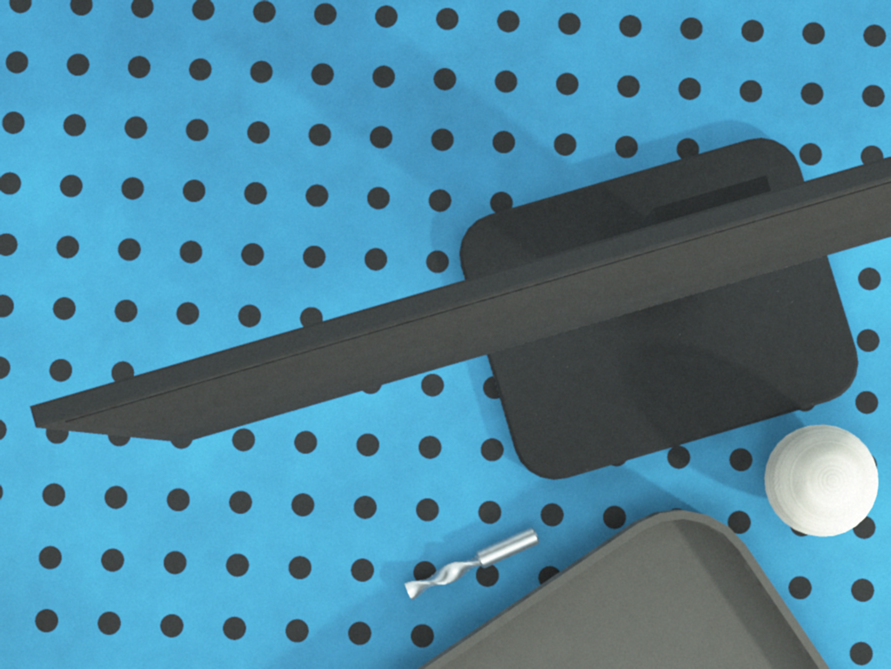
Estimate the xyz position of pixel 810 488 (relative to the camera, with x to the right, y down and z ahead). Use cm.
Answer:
(21.3, 9.0, 102.8)

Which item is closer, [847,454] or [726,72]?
[847,454]

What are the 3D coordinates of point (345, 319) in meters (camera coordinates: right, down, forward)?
(-0.035, -0.005, 0.628)

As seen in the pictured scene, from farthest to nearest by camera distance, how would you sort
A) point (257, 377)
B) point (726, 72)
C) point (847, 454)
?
1. point (726, 72)
2. point (847, 454)
3. point (257, 377)

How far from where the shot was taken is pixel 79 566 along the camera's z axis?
108.8cm

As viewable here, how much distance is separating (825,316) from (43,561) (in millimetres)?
505

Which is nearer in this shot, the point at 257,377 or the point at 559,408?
the point at 257,377

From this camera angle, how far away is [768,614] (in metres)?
1.083

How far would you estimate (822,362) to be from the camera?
108.7cm

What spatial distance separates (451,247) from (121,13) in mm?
256

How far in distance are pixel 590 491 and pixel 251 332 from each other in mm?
232

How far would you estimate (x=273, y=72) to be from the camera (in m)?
1.111

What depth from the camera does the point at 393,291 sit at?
43.34 inches

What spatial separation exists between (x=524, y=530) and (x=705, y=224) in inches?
18.91

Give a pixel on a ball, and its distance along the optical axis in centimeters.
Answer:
(820, 480), 102.6 centimeters

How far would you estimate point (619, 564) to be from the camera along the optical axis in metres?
1.085

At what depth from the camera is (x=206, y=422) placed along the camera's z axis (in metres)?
0.856

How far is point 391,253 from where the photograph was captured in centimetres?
110.3
